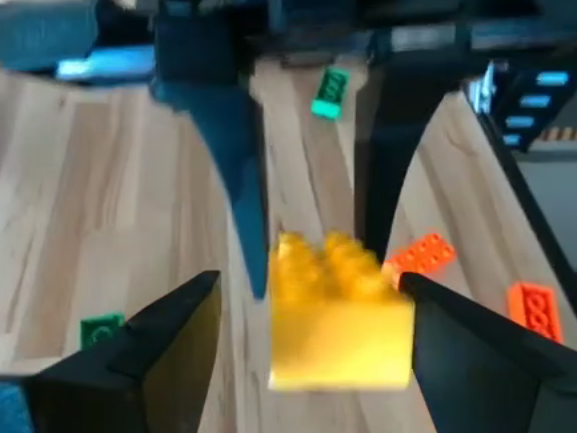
### How do the point at <55, 123> and the point at <317, 331> compare, which is closer to the camera?
point at <317, 331>

### distance from camera to the point at <383, 219> (mm)? Number only.
163

### the depth at the point at <251, 348> (mm)? Number only.
356

### depth of the point at <533, 201>
(in mm) Number only.
481

### closer to camera: the point at <452, 379> or the point at <515, 296>?
point at <452, 379>

### How far apart are the point at <383, 219> and the point at <533, 201> in real space, point to point (mm)? Number only.
396

